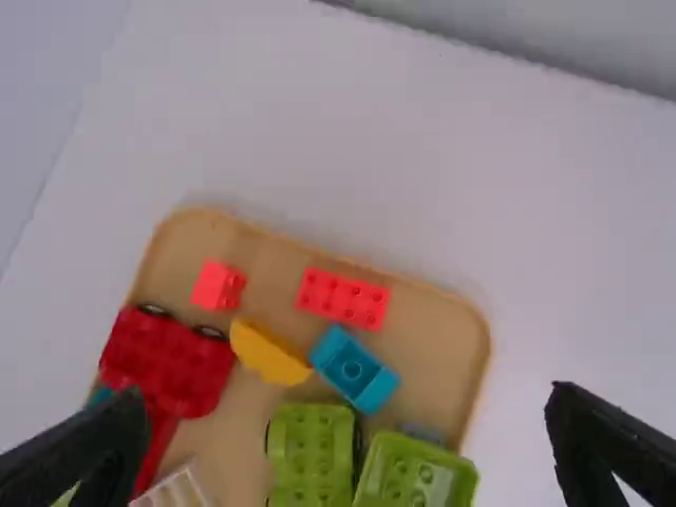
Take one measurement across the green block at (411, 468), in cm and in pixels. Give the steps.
Real size ≈ 6.6 cm
Edges: (362, 468), (475, 468)
Apparent size = 475 - 362 = 113 px
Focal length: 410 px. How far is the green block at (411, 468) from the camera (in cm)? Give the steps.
Distance from the camera = focal length * real size / apparent size = 410 * 6.6 / 113 = 23.9 cm
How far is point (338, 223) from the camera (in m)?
0.321
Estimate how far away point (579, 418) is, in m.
0.082
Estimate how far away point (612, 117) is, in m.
0.307
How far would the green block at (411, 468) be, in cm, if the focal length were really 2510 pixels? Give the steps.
Distance from the camera = focal length * real size / apparent size = 2510 * 6.6 / 113 = 146.6 cm
